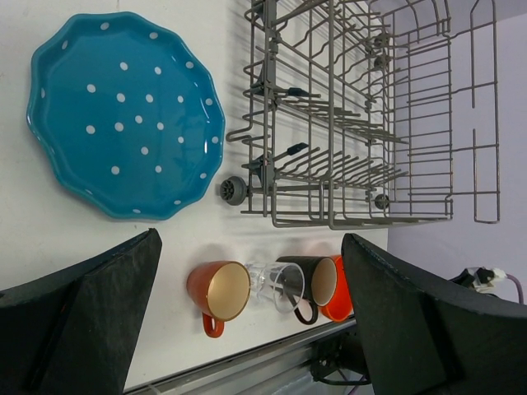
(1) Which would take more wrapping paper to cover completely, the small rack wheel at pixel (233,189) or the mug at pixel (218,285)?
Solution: the mug
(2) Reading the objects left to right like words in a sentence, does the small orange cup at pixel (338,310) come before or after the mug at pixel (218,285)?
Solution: after
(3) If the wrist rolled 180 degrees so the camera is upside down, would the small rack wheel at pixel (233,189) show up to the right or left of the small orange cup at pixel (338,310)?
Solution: right
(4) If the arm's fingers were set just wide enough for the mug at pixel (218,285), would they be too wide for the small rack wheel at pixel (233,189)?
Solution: yes
